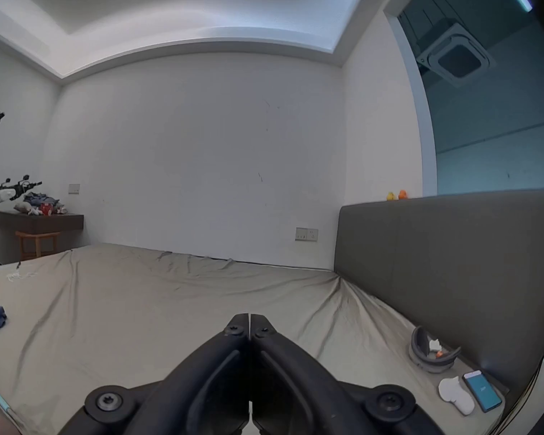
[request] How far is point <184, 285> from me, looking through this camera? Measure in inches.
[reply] around 33.5 inches
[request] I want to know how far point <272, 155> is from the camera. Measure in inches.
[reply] around 59.1 inches
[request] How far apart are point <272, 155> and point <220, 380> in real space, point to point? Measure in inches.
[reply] around 60.6 inches
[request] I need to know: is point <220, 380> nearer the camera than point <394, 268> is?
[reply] yes
